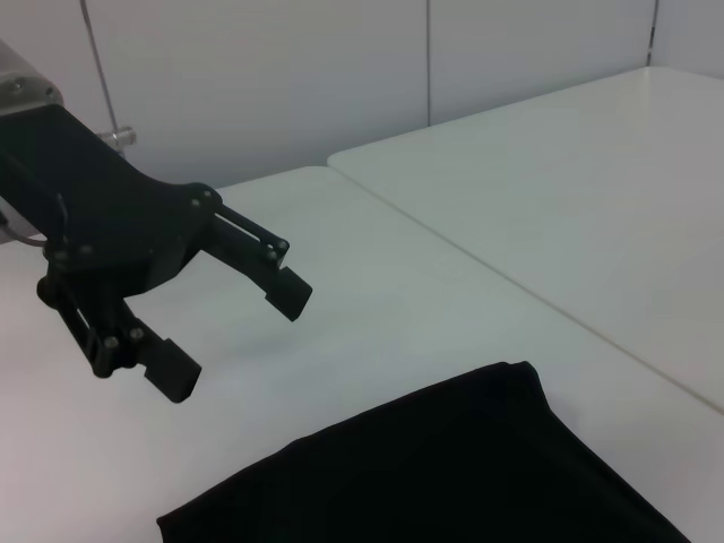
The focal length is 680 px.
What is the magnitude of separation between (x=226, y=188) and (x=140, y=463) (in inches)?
16.63

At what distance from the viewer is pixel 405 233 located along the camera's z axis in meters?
0.648

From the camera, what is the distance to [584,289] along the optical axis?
21.43 inches

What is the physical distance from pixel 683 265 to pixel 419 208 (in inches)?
9.82

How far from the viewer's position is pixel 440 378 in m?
0.460

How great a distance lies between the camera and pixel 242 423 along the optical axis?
435mm

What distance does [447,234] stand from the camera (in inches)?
25.19

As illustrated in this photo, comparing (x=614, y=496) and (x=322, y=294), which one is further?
(x=322, y=294)

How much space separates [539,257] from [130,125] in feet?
1.535

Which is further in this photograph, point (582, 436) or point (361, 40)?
point (361, 40)

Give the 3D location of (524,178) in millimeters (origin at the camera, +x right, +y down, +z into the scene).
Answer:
(167, -103, 738)

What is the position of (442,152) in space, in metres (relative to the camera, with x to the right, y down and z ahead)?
(0.089, -0.146, 0.825)

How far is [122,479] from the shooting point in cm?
40.0

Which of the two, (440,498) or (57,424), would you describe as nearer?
(440,498)

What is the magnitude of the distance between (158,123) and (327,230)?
25.7cm

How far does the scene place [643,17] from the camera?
1.011m

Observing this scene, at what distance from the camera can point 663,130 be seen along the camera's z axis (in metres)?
0.829

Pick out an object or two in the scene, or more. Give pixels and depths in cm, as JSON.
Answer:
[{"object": "shirt", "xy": [453, 475], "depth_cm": 38.1}]
